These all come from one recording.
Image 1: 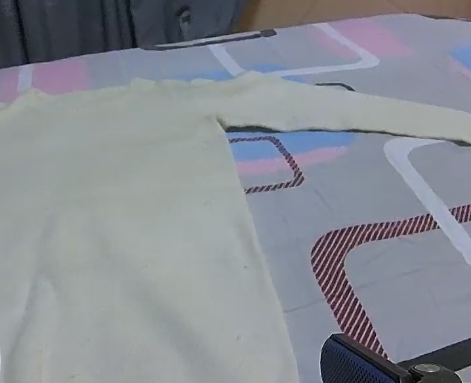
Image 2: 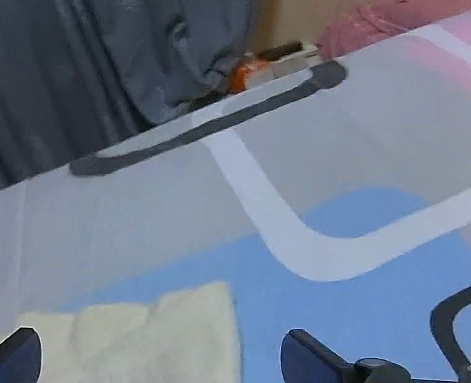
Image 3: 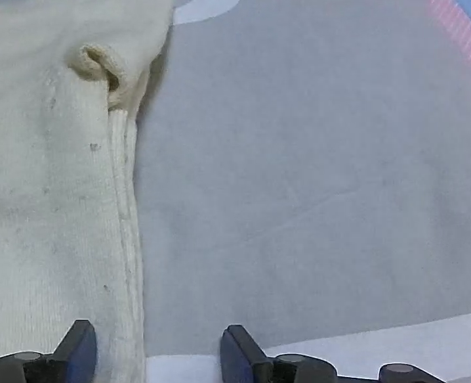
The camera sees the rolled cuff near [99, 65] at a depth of 18.9 cm.
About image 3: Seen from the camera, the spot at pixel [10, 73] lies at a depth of 20.4 cm.
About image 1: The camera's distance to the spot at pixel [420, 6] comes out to 180.2 cm.
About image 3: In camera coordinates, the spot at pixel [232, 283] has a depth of 15.4 cm.
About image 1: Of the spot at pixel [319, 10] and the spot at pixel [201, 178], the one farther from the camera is the spot at pixel [319, 10].
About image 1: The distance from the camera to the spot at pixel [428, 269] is 39.4 cm.
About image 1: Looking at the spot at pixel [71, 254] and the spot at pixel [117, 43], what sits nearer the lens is the spot at pixel [71, 254].
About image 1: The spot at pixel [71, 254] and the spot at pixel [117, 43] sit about 134.3 cm from each other.
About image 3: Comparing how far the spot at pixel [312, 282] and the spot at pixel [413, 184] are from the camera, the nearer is the spot at pixel [312, 282].
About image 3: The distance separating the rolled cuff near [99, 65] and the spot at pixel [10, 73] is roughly 5.0 cm.
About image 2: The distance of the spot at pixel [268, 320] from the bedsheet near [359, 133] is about 15.7 cm.
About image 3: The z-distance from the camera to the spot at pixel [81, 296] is 14.4 cm.
